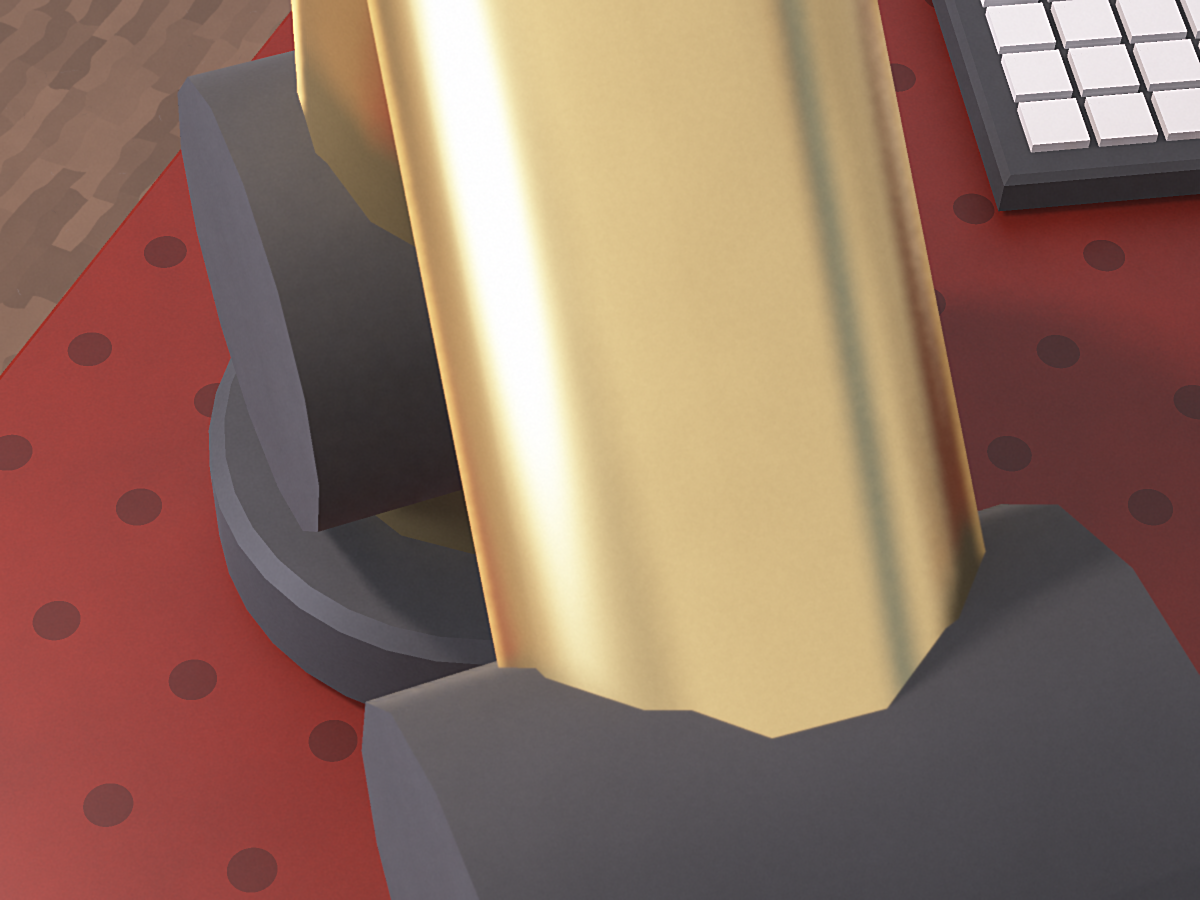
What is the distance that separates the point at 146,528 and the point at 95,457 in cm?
2.6

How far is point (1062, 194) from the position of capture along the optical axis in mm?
717

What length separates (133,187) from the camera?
1531mm

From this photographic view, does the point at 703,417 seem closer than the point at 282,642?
Yes

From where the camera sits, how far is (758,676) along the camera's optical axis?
0.372 m

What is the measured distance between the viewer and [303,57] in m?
0.513

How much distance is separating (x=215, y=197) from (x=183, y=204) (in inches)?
6.10

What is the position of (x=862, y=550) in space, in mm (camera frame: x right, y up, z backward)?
(37, -14, -376)

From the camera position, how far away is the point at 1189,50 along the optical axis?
73.7 cm

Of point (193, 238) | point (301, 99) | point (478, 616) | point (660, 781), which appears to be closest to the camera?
point (660, 781)

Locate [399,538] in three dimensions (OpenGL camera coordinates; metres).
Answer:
(-0.046, -0.020, -0.606)

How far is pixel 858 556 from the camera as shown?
37.6 centimetres

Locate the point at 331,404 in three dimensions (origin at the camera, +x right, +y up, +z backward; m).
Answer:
(-0.053, 0.009, -0.524)

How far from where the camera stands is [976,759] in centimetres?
37.1

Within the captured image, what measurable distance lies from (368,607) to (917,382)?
233mm

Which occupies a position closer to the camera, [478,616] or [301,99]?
[301,99]

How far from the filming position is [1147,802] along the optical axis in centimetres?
37.3

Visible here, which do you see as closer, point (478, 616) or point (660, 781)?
point (660, 781)

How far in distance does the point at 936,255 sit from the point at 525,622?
345mm

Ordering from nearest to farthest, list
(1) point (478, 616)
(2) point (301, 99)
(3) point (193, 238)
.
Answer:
(2) point (301, 99)
(1) point (478, 616)
(3) point (193, 238)

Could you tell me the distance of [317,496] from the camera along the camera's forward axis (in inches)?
21.34

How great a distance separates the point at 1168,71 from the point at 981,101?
0.174 feet
